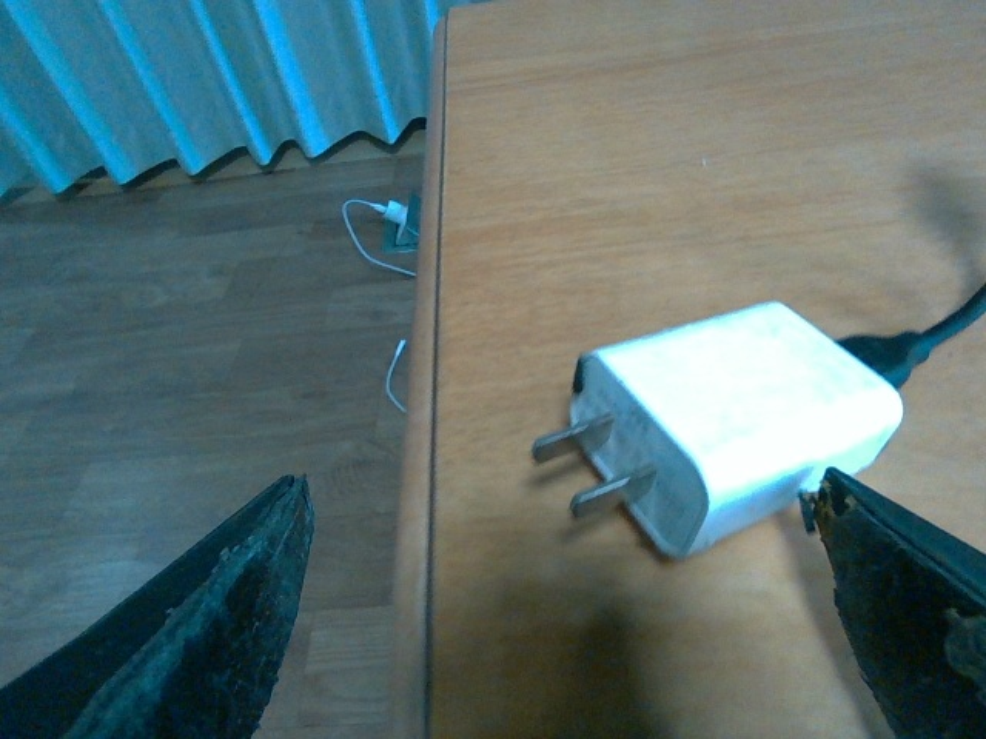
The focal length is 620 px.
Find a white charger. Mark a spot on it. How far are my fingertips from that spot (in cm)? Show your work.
Where the fingertips would meet: at (546, 508), depth ≈ 10.2 cm
White charger: at (741, 425), depth ≈ 10.2 cm
Ahead = object depth - fingertip depth = 10.2 - 10.2 = 0.0 cm
Right of the fingertips ≈ 3.3 cm
Down from the fingertips ≈ -1.4 cm
Distance = √(ahead² + right² + down²) = √(0.0² + 3.3² + (-1.4)²) = 3.6 cm
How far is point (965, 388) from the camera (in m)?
0.136
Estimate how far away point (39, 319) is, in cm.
107.2
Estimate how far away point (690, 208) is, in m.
0.197
